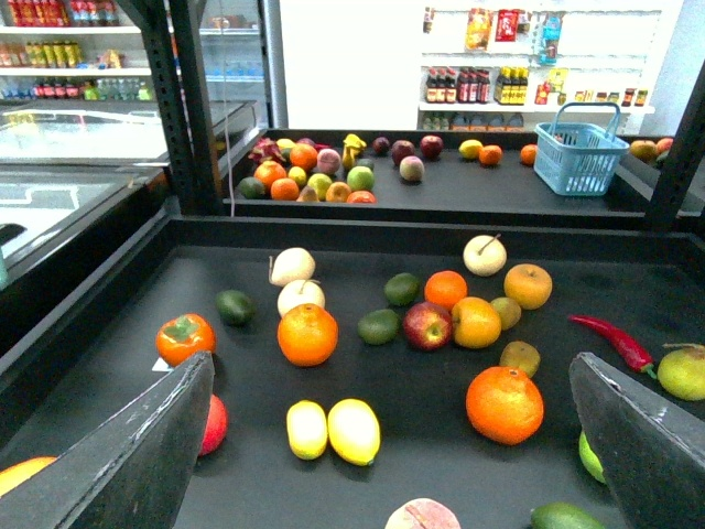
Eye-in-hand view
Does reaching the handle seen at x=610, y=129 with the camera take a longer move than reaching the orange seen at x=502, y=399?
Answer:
yes
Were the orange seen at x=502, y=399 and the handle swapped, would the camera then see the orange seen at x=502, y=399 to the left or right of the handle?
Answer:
right
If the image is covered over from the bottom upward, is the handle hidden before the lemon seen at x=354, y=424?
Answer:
no
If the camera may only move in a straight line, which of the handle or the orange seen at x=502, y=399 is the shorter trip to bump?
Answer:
the orange
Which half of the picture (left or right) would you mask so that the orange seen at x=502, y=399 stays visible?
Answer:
left
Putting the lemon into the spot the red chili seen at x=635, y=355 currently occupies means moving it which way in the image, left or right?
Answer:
right
